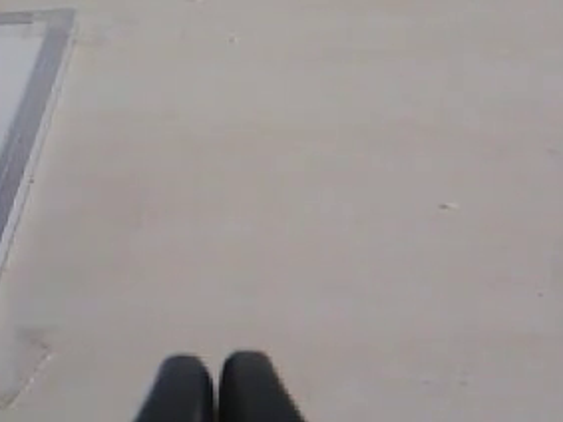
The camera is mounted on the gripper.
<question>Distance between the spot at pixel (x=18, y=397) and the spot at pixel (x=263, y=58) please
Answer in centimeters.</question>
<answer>22 centimeters</answer>
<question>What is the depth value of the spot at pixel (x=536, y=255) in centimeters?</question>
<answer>38 centimeters</answer>
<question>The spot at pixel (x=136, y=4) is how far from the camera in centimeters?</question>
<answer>55 centimeters</answer>
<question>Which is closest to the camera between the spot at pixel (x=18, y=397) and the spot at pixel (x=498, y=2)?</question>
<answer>The spot at pixel (x=18, y=397)</answer>
